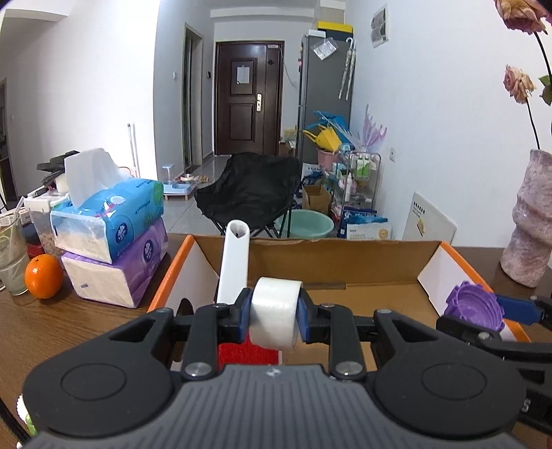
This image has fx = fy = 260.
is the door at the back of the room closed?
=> Yes, the dark door at the back is closed.
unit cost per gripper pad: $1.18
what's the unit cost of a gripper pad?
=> $1.18 per pad
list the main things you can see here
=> There's an open cardboard box, black gripper parts, a white object held in the gripper, tissue boxes, an orange fruit, a purple roll, a black folding chair, a vase with flowers, a rack of odds and ends, and a dark door.
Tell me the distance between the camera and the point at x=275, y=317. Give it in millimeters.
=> ~123 mm
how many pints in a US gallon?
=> There are 8 pints in a US gallon.
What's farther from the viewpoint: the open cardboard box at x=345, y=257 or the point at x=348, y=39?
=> the point at x=348, y=39
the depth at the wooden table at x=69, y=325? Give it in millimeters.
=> ~222 mm
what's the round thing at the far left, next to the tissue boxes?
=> It's an orange fruit, most likely an orange or a mandarin.
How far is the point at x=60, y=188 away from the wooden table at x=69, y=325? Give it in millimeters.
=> ~188 mm
